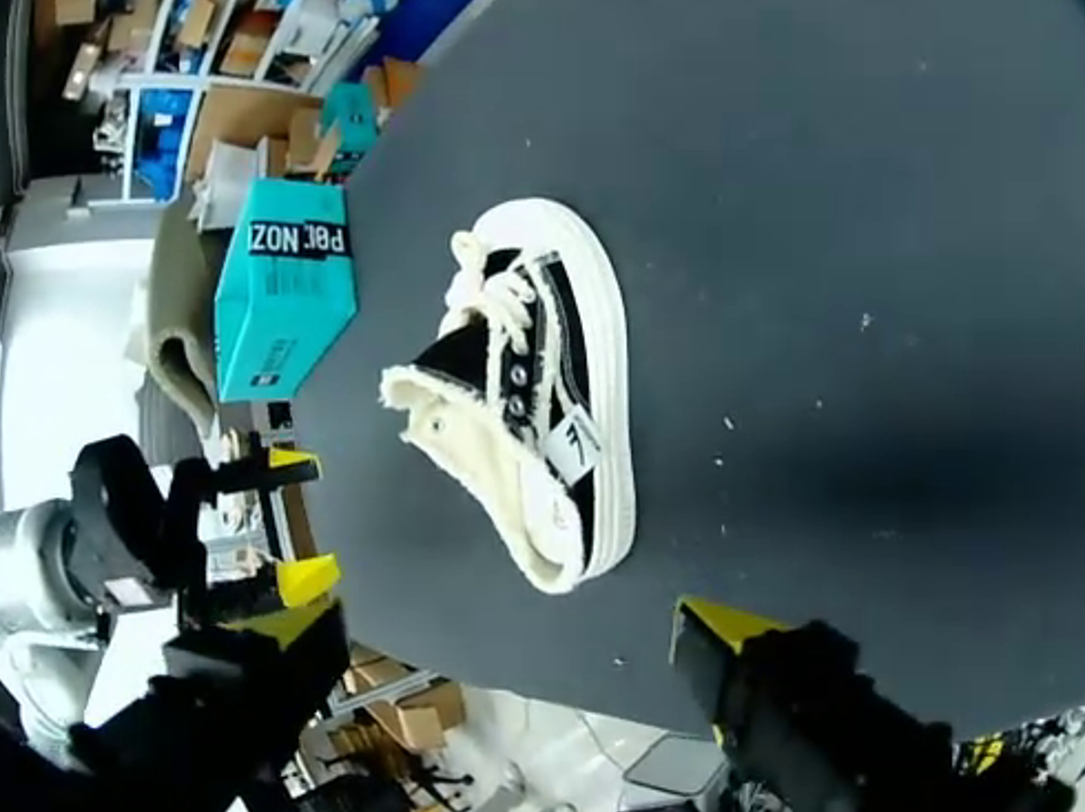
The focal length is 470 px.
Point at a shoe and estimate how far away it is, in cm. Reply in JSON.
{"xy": [539, 419], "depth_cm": 24.6}
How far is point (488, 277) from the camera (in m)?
0.281
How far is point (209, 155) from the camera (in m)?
1.733
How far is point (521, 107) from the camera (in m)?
0.325
